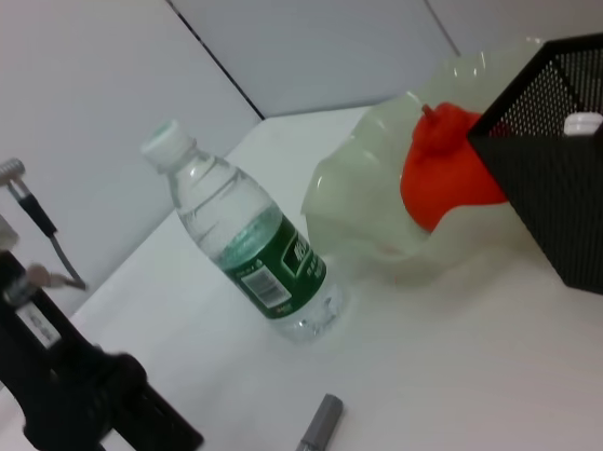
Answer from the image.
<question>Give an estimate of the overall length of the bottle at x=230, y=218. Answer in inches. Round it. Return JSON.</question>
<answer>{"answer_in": 7}</answer>
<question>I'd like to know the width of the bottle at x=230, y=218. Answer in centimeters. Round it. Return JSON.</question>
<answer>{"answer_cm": 6}</answer>
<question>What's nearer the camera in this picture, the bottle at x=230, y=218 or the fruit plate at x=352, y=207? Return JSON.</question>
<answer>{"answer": "bottle"}</answer>
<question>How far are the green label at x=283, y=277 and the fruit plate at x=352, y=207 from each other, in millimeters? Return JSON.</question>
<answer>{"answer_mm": 95}</answer>
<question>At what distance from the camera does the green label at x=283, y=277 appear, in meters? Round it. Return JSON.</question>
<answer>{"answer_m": 0.44}</answer>
